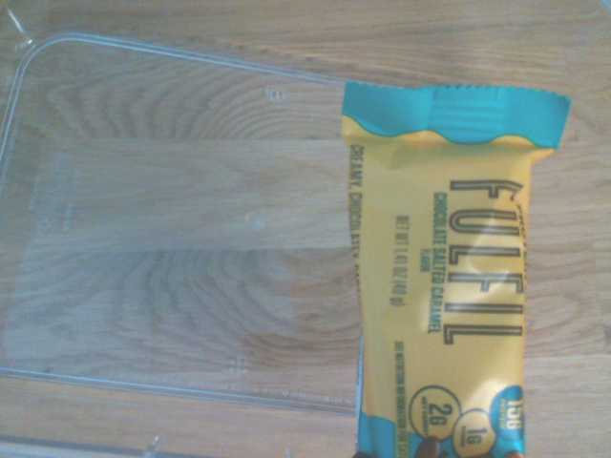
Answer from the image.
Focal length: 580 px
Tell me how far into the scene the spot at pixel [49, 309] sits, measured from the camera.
24.2 cm.
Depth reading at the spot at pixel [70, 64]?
26.5 cm.
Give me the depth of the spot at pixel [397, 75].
28.1 cm.
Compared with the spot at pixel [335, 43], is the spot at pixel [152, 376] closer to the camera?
Yes.
